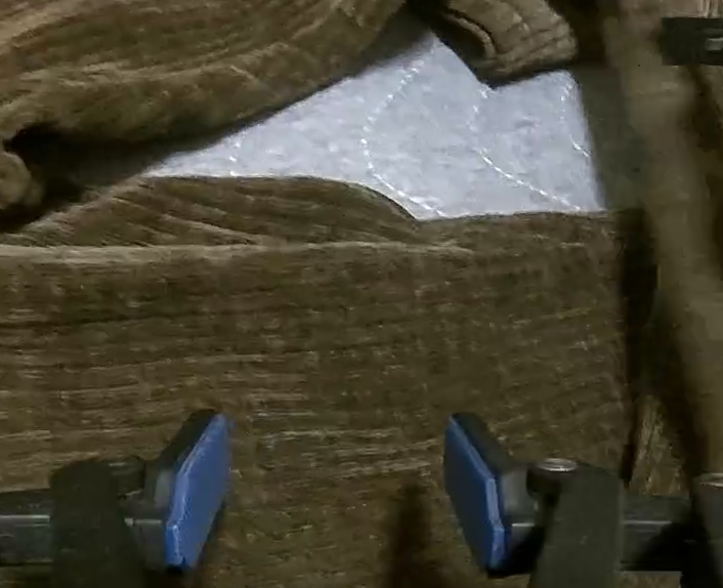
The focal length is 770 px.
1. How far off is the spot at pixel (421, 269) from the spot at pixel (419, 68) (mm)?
123 mm
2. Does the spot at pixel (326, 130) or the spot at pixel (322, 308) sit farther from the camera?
the spot at pixel (326, 130)
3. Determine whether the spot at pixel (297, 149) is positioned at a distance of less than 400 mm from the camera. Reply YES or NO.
YES
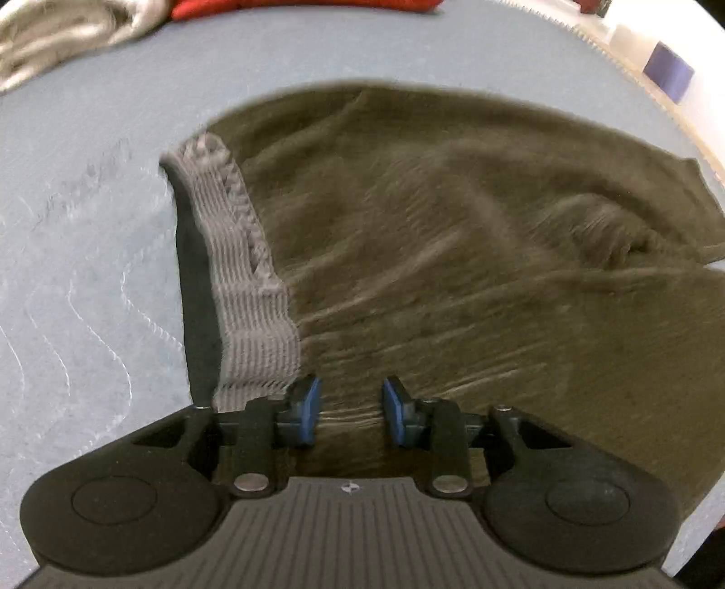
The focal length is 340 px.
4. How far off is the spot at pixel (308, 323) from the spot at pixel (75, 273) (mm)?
200 mm
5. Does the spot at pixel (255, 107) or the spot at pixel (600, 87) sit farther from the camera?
the spot at pixel (600, 87)
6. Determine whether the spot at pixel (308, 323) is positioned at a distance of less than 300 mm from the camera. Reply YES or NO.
YES
